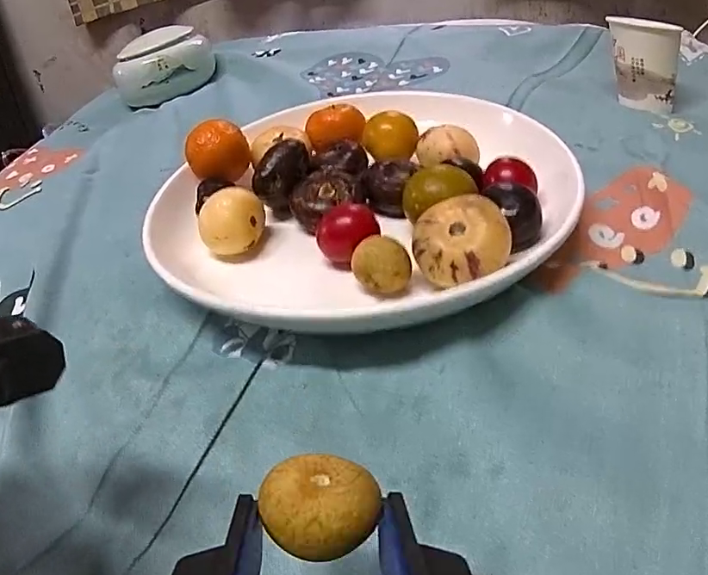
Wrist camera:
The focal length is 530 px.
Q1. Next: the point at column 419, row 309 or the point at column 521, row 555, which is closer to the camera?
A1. the point at column 521, row 555

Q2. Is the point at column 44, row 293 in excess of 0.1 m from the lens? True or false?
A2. true

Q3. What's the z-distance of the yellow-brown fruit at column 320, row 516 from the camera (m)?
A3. 0.099 m

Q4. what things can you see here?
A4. a plate of mixed fruit, a paper cup, a lidded jar, a patterned tablecloth, a gripper holding a fruit

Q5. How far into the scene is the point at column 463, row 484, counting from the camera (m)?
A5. 0.177 m

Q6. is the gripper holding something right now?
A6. yes, it has something round held between its fingers.

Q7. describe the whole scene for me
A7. a table covered with a teal patterned cloth has a white plate piled with small round fruit in orange, red, yellow, green and dark purple. a gripper in the foreground is holding a yellow-brown fruit. a pale lidded jar sits at the back left and a paper cup at the back right.

